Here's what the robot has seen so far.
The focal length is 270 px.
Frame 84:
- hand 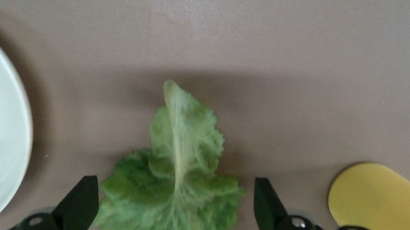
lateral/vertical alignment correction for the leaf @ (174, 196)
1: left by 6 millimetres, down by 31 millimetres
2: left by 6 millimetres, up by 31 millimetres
1
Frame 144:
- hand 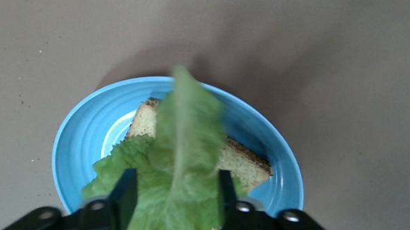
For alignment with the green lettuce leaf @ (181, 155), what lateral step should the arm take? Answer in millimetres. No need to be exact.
Right by 2 millimetres.
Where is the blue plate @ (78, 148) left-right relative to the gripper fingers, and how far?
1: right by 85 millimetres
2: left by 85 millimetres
2
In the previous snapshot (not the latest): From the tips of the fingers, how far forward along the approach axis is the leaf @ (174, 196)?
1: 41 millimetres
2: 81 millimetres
1
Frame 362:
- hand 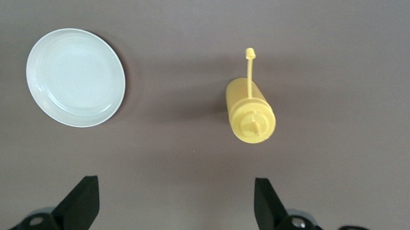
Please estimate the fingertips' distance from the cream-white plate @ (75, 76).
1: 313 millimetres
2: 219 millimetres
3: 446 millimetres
3
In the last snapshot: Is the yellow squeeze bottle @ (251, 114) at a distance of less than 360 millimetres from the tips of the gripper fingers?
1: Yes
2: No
1
